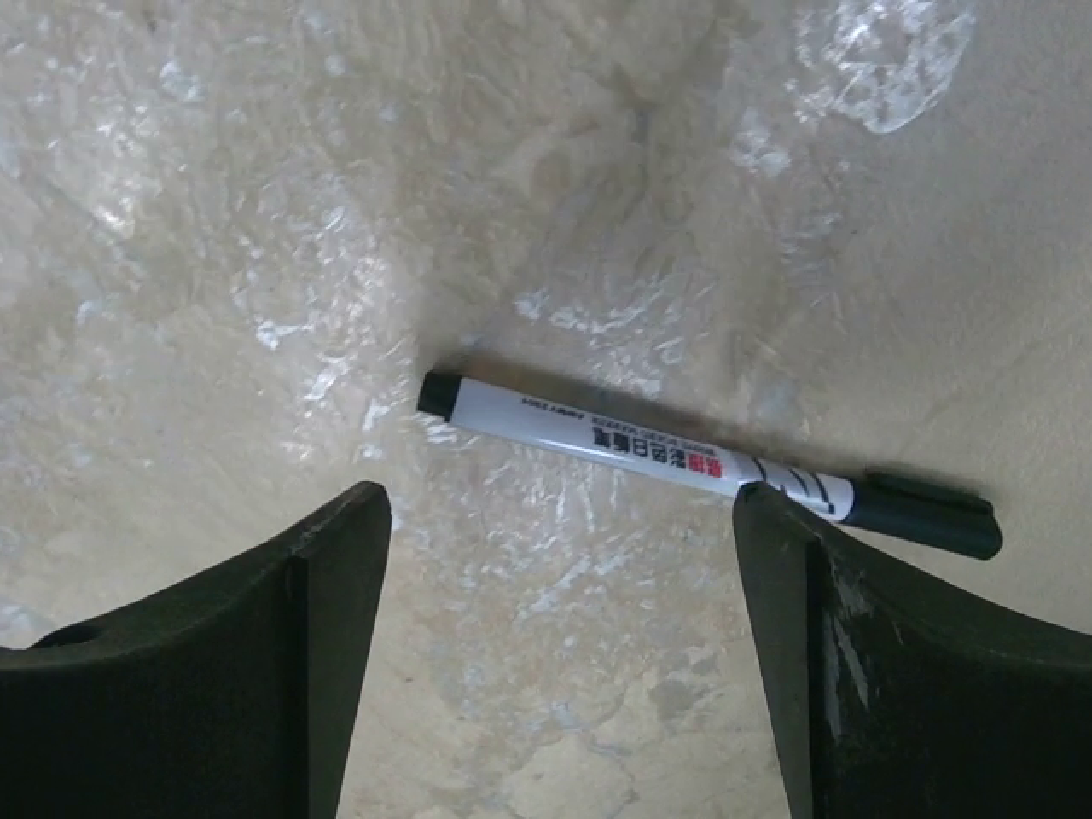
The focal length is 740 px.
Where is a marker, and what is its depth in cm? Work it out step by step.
Location: (900, 507)
Edge pixels: (421, 388), (1001, 533)
Apparent size = sqrt((1001 - 421)^2 + (533 - 388)^2) = 598 px
Actual size ≈ 14.2 cm
Depth = focal length * actual size / apparent size = 740 * 14.2 / 598 = 17.6 cm
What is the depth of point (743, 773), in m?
0.26
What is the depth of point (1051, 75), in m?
0.12
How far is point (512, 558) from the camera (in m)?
0.19
